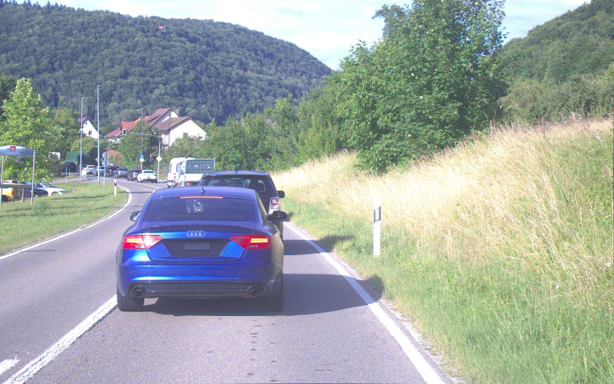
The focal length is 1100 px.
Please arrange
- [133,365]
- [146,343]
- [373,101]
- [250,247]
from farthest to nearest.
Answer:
1. [373,101]
2. [250,247]
3. [146,343]
4. [133,365]

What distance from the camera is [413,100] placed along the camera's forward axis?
3956 cm

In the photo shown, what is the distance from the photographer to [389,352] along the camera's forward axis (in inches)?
375

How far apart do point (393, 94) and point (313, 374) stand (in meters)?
39.1

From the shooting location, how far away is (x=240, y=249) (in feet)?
36.6

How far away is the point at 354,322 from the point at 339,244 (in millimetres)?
11811

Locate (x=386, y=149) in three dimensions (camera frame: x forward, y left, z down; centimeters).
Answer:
(4798, -355, -165)

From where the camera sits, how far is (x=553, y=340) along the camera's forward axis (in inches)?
357

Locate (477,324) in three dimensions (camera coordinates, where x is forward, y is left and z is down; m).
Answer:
(10.16, -1.60, 1.26)

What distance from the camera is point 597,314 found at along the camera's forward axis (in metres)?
9.72

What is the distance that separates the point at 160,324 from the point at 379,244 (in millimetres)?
9785

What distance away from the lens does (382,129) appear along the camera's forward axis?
48.7 m

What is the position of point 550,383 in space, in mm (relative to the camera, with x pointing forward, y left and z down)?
(7450, -1669, 1316)

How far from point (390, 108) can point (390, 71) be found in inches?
110

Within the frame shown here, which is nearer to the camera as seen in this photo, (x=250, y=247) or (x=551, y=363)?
(x=551, y=363)

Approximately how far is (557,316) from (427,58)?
3012 centimetres

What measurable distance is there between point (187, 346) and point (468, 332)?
254 centimetres

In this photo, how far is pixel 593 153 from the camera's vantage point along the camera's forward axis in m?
23.8

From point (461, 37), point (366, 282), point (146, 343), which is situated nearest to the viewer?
point (146, 343)

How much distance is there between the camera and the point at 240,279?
1105 centimetres

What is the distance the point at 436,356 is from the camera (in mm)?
9473

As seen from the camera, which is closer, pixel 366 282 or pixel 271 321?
pixel 271 321
